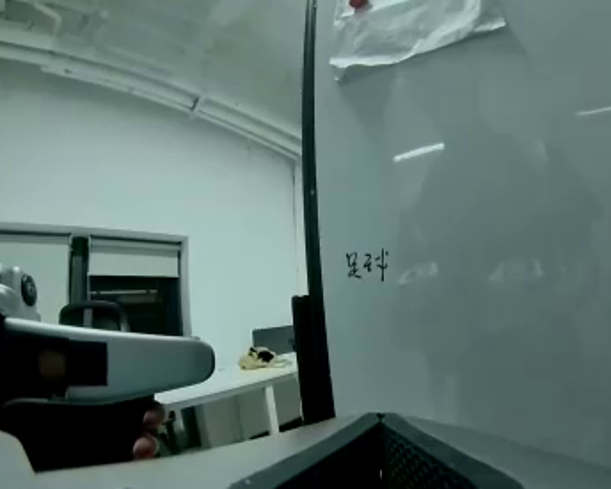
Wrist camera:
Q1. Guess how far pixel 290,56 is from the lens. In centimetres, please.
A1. 245.2 cm or so.

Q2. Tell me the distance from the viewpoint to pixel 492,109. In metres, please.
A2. The depth is 0.180 m.

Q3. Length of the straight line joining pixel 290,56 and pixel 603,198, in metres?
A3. ~2.954 m

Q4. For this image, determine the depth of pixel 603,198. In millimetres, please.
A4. 114 mm, roughly.

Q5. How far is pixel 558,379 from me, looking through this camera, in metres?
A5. Looks like 0.117 m.

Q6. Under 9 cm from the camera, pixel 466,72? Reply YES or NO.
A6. NO

